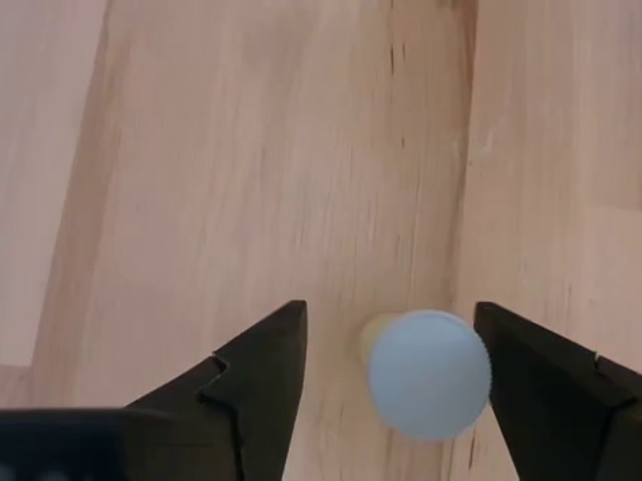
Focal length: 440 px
the white cap at (x=428, y=366) range from camera = 86 mm.
breadth of the white cap at (x=428, y=366) = 24 mm.
